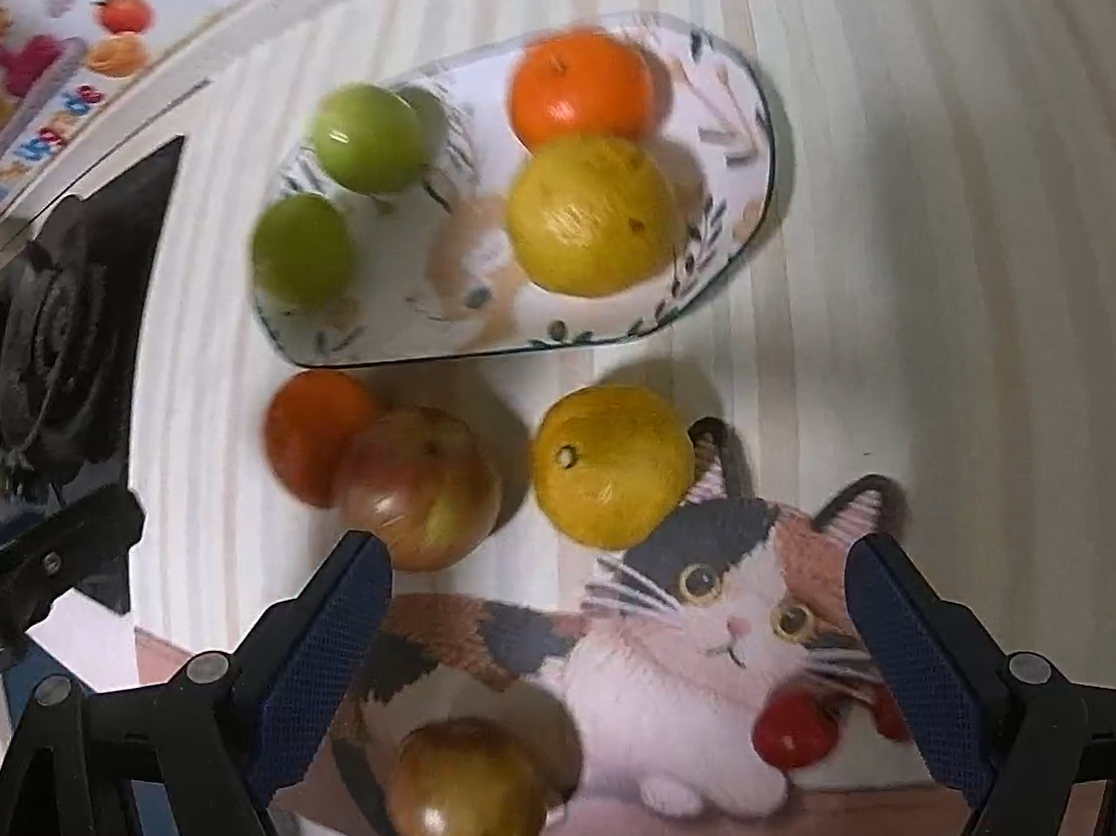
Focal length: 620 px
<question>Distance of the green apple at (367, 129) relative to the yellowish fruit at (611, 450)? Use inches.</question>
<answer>They're about 7.4 in apart.</answer>
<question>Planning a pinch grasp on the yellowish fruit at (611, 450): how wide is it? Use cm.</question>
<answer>5.3 cm or so.</answer>
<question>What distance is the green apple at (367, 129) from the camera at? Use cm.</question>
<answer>The green apple at (367, 129) sits about 25.4 cm away.</answer>
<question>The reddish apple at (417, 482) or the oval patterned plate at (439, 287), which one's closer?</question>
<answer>The reddish apple is closest.</answer>
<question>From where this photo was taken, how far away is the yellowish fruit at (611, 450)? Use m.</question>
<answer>Roughly 0.192 m from the viewpoint.</answer>
